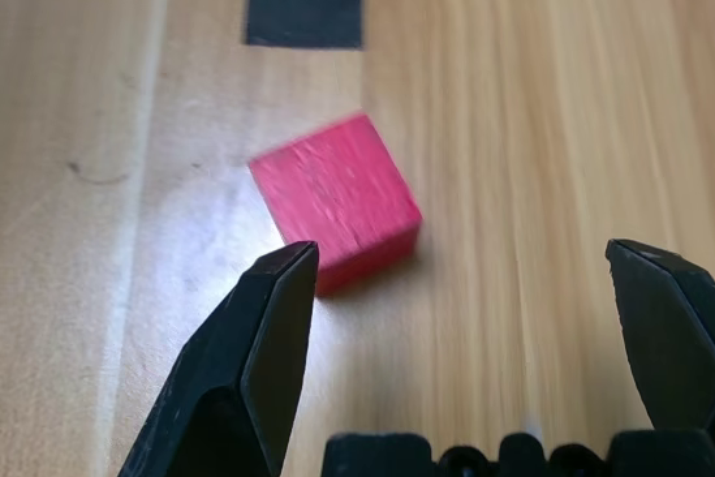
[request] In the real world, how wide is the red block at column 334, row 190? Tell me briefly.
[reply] Something like 3.7 centimeters.
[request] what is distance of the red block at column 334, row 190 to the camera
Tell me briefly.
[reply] About 14.6 centimeters from the camera.
